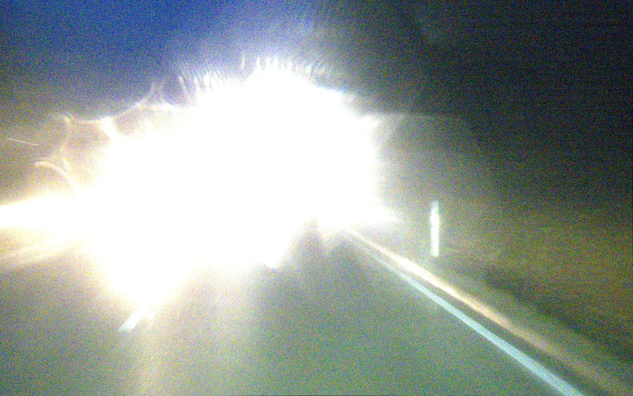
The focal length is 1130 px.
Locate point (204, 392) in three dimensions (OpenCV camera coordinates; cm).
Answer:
(-78, 140, 805)

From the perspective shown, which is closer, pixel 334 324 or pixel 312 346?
pixel 312 346

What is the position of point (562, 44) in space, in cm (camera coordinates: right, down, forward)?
(511, -306, 2329)

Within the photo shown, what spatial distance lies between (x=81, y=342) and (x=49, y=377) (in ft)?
6.21

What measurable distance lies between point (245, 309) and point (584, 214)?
26.3 feet

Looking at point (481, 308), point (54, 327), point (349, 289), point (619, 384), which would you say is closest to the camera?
point (619, 384)

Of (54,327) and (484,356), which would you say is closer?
(484,356)

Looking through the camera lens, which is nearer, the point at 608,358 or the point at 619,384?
the point at 619,384

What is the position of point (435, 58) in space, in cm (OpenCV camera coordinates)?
(434, -484, 4056)

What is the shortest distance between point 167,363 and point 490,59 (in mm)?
25720

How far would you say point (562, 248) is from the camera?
17245mm

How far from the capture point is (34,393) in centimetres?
804

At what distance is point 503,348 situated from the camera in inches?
400

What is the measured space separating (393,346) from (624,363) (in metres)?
2.24

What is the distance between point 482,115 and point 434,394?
2672 centimetres

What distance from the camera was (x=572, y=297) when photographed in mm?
13919

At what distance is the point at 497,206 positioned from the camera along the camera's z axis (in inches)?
940

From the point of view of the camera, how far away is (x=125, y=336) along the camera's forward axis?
428 inches

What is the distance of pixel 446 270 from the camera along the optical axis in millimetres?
16940

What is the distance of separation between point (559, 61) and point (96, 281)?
12.8 meters

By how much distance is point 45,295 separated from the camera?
46.8 ft

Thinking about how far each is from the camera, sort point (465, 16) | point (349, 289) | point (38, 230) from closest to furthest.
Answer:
point (349, 289)
point (38, 230)
point (465, 16)

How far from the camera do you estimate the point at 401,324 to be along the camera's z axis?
11.6 m
